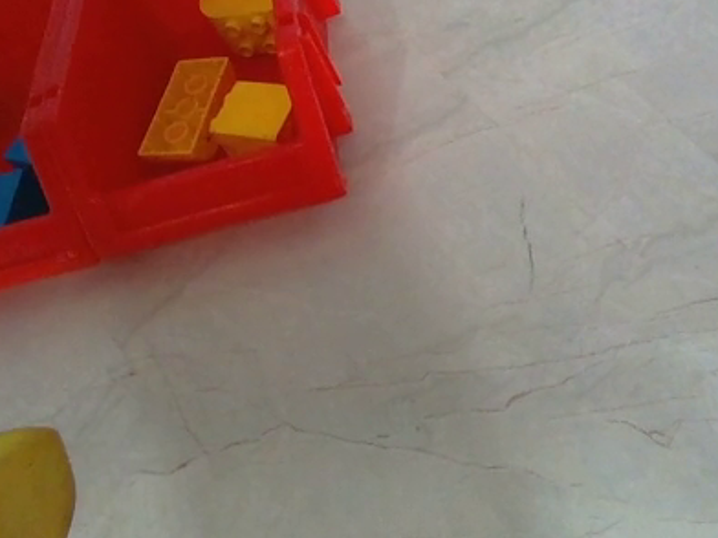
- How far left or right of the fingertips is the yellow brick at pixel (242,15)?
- It's 9.6 centimeters left.
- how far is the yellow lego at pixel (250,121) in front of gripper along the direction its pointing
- Still 25.1 centimeters.
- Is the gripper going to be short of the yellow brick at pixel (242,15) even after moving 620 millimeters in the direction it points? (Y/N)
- N
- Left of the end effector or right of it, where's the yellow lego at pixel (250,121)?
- The yellow lego at pixel (250,121)? left.
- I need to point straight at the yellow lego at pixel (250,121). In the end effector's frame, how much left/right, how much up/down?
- It's 8.0 centimeters left and 4.7 centimeters down.
